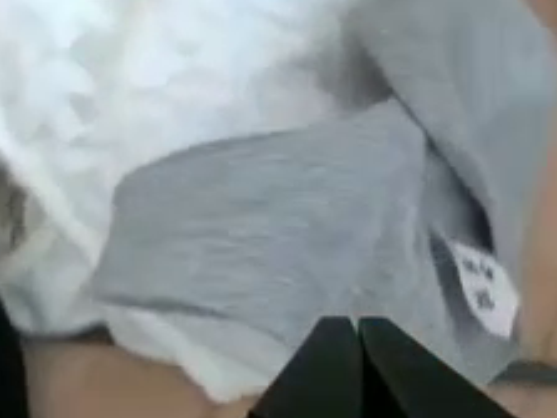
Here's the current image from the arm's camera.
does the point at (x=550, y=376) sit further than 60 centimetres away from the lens no
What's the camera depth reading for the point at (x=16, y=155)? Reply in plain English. Approximately 26.2 centimetres.
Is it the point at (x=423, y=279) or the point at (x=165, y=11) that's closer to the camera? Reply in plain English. The point at (x=423, y=279) is the nearer one.
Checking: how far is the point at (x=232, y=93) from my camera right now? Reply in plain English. I'd say 26.1 centimetres.
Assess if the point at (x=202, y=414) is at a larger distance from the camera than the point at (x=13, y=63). yes
